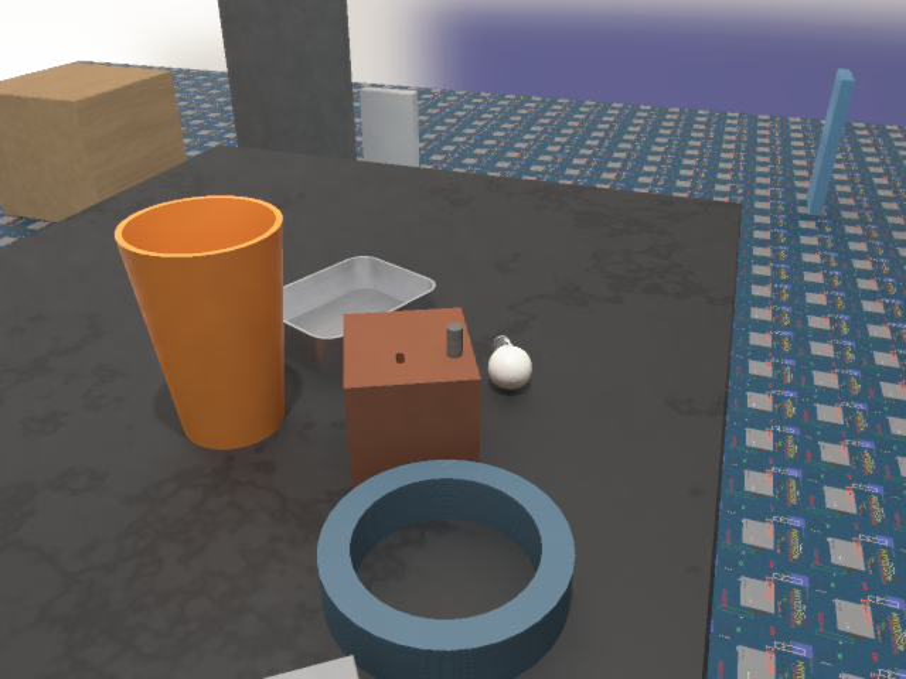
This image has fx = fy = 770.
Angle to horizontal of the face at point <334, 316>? approximately 0 degrees
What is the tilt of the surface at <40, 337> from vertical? approximately 90 degrees
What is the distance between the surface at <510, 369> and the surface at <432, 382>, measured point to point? approximately 0.091 meters
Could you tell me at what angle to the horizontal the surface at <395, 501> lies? approximately 90 degrees
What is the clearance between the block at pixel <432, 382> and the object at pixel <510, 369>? approximately 0.018 meters
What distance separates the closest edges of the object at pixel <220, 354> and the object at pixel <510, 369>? approximately 0.113 meters
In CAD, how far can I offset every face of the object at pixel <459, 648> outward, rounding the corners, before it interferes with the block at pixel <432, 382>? approximately 0.014 meters
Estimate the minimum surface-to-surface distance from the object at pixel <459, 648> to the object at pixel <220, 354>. approximately 0.082 meters
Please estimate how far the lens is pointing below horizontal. approximately 30 degrees
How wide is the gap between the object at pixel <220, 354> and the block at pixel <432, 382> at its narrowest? approximately 0.030 meters
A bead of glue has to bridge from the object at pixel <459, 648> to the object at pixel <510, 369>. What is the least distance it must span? approximately 0.087 meters
